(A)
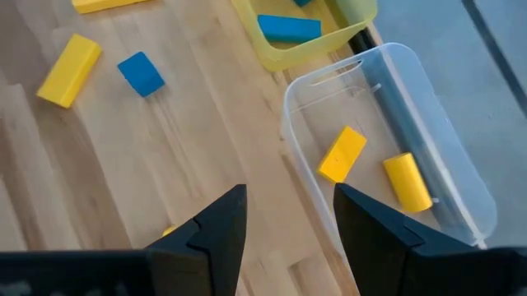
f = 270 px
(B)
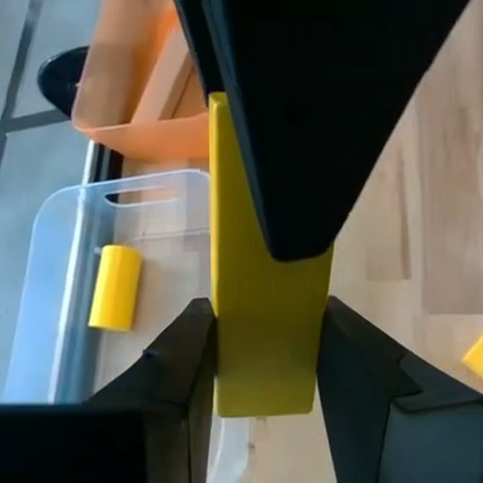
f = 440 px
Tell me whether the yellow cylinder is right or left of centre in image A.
right
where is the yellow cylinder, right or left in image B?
left
